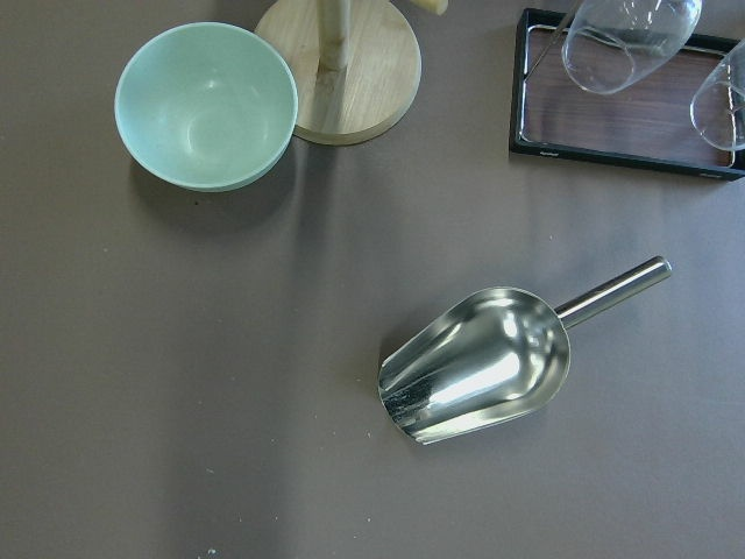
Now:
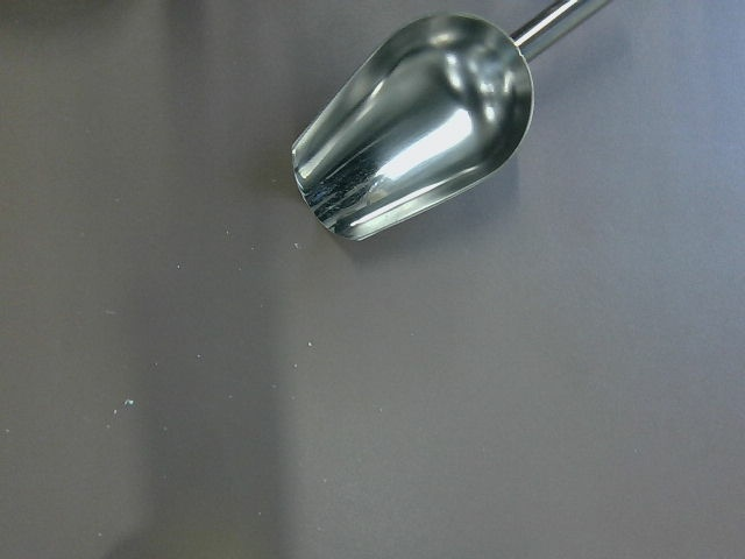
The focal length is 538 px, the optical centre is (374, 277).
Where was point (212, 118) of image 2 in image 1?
[319, 324]
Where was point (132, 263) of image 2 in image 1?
[235, 432]
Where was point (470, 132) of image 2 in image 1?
[518, 372]
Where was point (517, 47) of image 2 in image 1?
[559, 318]
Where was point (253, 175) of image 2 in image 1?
[343, 373]
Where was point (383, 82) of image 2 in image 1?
[458, 325]
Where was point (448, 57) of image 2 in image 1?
[508, 314]
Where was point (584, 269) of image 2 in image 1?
[593, 485]
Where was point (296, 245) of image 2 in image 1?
[369, 434]
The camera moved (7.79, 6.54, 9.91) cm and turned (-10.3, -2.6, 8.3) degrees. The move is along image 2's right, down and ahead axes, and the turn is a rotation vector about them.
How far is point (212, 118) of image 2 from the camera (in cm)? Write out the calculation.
Same point in image 1: (319, 324)
Lens distortion: small
Corrected for the turn = (319, 324) rotated by (10.3, 2.6, -8.3) degrees = (344, 233)
Disparity in x = 344 - 212 = 132 px
Pixels from centre = 344 - 374 = -30 px
Depth = (focal length * move right - pixels from centre * move ahead) / disparity = (538 * 7.79 - (-30) * 9.91) / 132 = (4191.02 - (-297.3)) / 132 = 4488.32 / 132 = 34.0 cm
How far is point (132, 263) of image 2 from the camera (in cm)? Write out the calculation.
Same point in image 1: (235, 432)
Lens distortion: small
Corrected for the turn = (235, 432) rotated by (10.3, 2.6, -8.3) degrees = (281, 346)
Disparity in x = 281 - 132 = 149 px
Pixels from centre = 281 - 374 = -93 px
Depth = (focal length * move right - pixels from centre * move ahead) / disparity = (538 * 7.79 - (-93) * 9.91) / 149 = (4191.02 - (-921.63)) / 149 = 5112.65 / 149 = 34.3 cm
